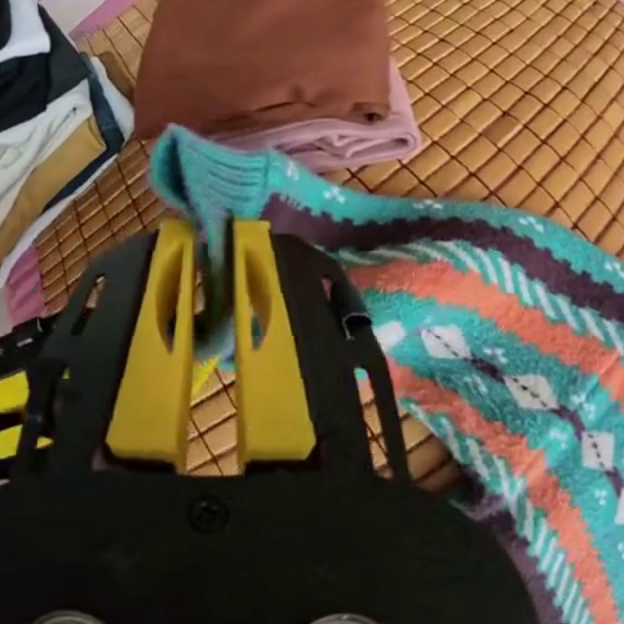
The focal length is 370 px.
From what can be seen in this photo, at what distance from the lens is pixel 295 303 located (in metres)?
0.090

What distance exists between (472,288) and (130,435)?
0.785 ft

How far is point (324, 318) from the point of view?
3.48 inches

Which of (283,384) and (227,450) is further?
(227,450)

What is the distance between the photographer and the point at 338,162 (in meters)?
0.317

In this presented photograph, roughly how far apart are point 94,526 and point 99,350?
0.123ft

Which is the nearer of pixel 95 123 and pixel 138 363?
pixel 138 363

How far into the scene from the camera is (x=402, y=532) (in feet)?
0.179

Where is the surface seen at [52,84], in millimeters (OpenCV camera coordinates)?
(-237, -208, 245)

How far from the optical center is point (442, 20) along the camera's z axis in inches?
13.54

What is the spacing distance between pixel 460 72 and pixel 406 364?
0.289 meters

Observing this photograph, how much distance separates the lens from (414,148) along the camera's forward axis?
11.92 inches

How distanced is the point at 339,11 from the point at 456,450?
1.115 feet

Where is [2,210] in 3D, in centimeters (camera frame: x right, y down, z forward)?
(-33.9, -9.9, 30.5)

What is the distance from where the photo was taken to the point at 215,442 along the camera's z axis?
293 millimetres

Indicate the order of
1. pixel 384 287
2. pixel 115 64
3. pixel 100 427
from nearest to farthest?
pixel 100 427 → pixel 384 287 → pixel 115 64

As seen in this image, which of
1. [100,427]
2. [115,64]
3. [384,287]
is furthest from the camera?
[115,64]

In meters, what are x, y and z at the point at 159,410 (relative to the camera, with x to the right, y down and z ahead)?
(-0.027, 0.020, 0.067)

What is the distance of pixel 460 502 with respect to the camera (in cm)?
25.3

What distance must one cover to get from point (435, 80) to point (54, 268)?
0.473 metres

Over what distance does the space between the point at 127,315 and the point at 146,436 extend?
2.9cm

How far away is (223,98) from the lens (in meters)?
0.261

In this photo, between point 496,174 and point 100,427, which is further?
point 496,174
